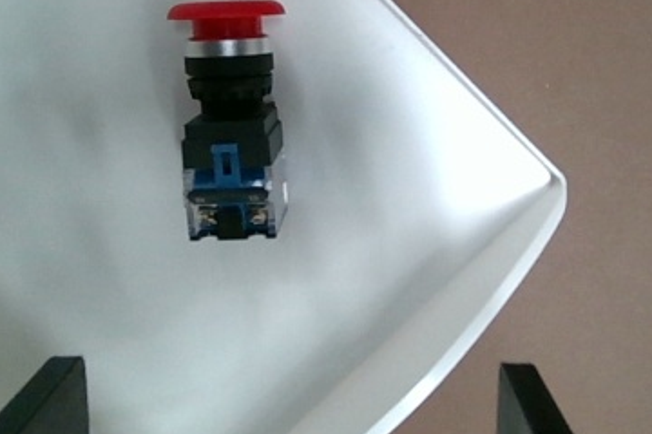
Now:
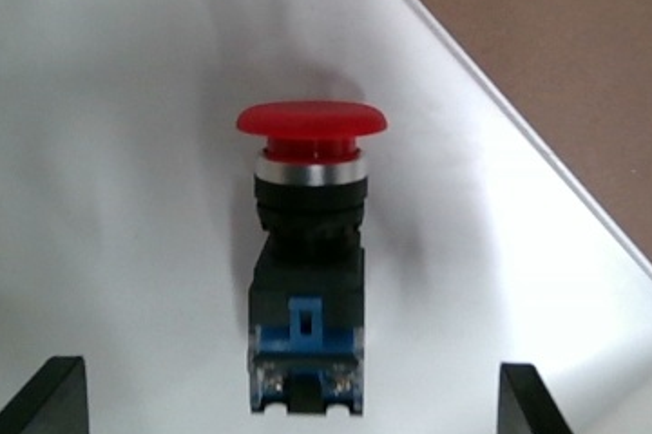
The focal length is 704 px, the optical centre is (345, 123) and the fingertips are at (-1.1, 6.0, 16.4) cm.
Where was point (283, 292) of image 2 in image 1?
[207, 140]
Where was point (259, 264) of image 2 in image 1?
[189, 123]
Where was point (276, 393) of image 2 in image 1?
[210, 226]
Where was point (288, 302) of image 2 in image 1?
[211, 148]
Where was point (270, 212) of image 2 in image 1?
[195, 82]
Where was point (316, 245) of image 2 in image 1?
[230, 103]
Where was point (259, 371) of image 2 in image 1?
[194, 207]
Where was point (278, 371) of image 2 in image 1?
[209, 207]
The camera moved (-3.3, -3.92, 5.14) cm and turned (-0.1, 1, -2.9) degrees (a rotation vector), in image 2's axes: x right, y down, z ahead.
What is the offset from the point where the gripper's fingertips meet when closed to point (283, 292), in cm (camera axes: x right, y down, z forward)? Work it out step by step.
In image 1: (207, 140)
Lens distortion: small
With the camera's turn undone = (207, 140) rotated by (0.1, -1, 2.9) degrees = (194, 131)
Disparity in y = 131 - 292 = -161 px
Pixels from centre = 131 - 123 = 8 px
Depth = (focal length * move down - pixels from centre * move ahead) / disparity = (704 * (-3.92) - 8 * 5.14) / (-161) = (-2759.68 - 41.12) / (-161) = -2800.8 / (-161) = 17.4 cm
Right of the camera = (x - centre x) * depth / focal length = (283 - 345) * 17.4 / 704 = -1.5 cm
Down from the camera = (y - centre y) * depth / focal length = (292 - 123) * 17.4 / 704 = 4.2 cm
From the fingertips = (right, down, depth) - fingertips = (-1.5, 4.2, 17.4) - (-1.1, 6.0, 16.4) = (-0.4, -1.8, 1.0) cm
If I closed now, would that point be between the fingertips? maybe
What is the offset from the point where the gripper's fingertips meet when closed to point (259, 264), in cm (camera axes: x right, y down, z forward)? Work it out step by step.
In image 1: (189, 123)
Lens distortion: small
With the camera's turn undone = (189, 123) rotated by (0.1, -1, 2.9) degrees = (176, 114)
Disparity in y = 114 - 264 = -150 px
Pixels from centre = 114 - 123 = -9 px
Depth = (focal length * move down - pixels from centre * move ahead) / disparity = (704 * (-3.92) - (-9) * 5.14) / (-150) = (-2759.68 - (-46.26)) / (-150) = -2713.42 / (-150) = 18.1 cm
Right of the camera = (x - centre x) * depth / focal length = (259 - 345) * 18.1 / 704 = -2.2 cm
Down from the camera = (y - centre y) * depth / focal length = (264 - 123) * 18.1 / 704 = 3.6 cm
From the fingertips = (right, down, depth) - fingertips = (-2.2, 3.6, 18.1) - (-1.1, 6.0, 16.4) = (-1.1, -2.4, 1.7) cm
If I closed now, would that point be between the fingertips? no
